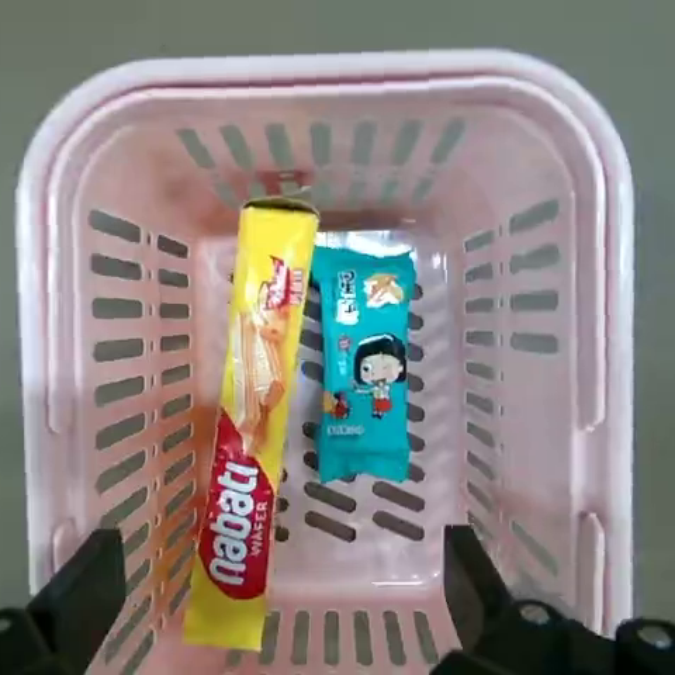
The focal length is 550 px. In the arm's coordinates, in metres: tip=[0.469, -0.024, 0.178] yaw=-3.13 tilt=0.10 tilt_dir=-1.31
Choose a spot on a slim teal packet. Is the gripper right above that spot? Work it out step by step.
Slim teal packet: at (362, 362)
Spot straight below the gripper: (312, 426)
Gap right in the image ≈ 0.027 m
Gap up in the image ≈ 0.041 m
Image right, in the arm's axes = (cos(yaw), sin(yaw)) = (cos(-3.13), sin(-3.13)) = (-1.000, -0.012)
Image up, in the arm's axes = (-sin(yaw), cos(yaw)) = (0.012, -1.000)
Move = gap right × image right + gap up × image up = 0.027 × (-1.000, -0.012) + 0.041 × (0.012, -1.000) = (-0.027, -0.041) m
Target = tip + move = (0.469, -0.024) + (-0.027, -0.041) = (0.442, -0.065) m
Distance to move = √((-0.027)² + (-0.041)²) = 0.049 m
Lined up (within 0.02 m)? 0.049 ≥ 0.02, so no
